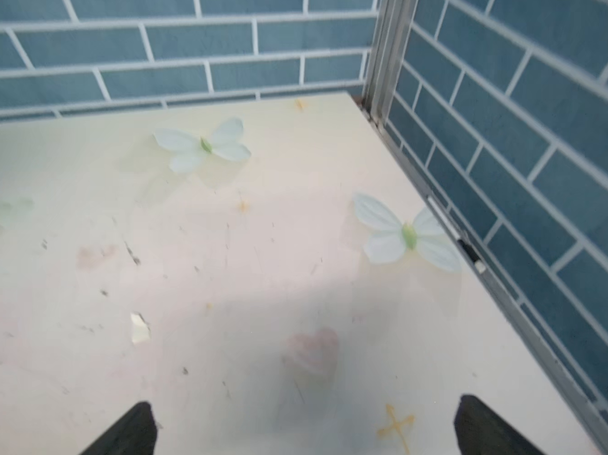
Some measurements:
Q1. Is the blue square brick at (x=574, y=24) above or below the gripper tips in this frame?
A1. Above

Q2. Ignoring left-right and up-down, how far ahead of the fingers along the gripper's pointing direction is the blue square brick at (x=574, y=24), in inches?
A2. 8.1 in

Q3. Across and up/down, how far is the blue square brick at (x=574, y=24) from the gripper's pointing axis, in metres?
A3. Right 0.203 m and up 0.116 m

